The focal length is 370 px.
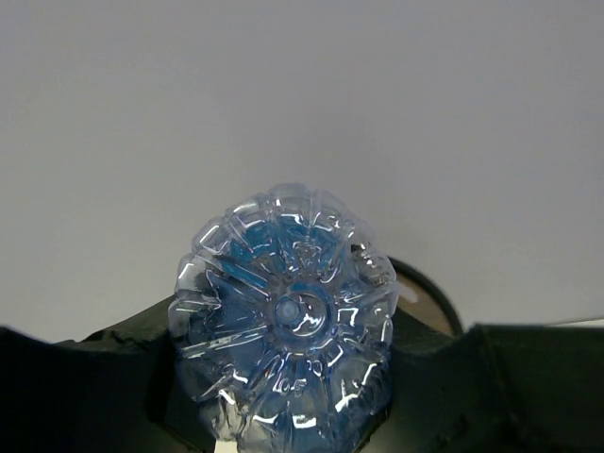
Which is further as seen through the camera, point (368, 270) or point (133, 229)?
point (133, 229)

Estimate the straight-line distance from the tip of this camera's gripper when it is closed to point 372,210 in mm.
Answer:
276

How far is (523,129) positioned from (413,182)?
0.372ft

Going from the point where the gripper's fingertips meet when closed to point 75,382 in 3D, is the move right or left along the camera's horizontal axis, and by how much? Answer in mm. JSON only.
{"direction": "left", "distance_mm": 23}

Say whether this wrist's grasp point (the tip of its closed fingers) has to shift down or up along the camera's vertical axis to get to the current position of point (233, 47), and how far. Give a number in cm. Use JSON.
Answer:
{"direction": "up", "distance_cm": 16.5}

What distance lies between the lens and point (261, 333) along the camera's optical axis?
0.09 metres

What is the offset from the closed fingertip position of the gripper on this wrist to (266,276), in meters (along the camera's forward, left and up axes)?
(-0.058, 0.003, 0.005)

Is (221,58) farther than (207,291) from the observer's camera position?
Yes

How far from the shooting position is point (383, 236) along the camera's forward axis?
43.5 cm

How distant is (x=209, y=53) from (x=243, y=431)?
0.975 feet

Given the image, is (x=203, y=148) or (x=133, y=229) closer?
(x=203, y=148)

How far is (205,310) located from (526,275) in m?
0.52

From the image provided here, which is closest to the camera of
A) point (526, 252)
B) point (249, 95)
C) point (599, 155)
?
point (249, 95)

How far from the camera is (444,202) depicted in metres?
0.41

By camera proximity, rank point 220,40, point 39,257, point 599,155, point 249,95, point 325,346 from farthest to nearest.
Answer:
point 39,257, point 599,155, point 249,95, point 220,40, point 325,346

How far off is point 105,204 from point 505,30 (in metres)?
0.41

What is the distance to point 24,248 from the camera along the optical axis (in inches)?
16.47

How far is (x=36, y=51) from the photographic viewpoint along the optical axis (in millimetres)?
293

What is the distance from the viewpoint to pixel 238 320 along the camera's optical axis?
0.09 meters

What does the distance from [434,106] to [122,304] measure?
440 mm

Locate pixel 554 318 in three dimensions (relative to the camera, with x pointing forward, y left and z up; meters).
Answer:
(0.555, -0.382, -0.134)

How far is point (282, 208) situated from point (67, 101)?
0.32 metres

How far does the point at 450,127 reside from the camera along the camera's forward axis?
0.35m

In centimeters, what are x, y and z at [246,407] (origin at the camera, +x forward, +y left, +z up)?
(8.1, 1.2, -3.9)

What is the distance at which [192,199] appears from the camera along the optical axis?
1.276 feet

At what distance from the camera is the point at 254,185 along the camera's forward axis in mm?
382

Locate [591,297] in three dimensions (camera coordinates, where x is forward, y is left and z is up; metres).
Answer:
(0.527, -0.416, -0.097)
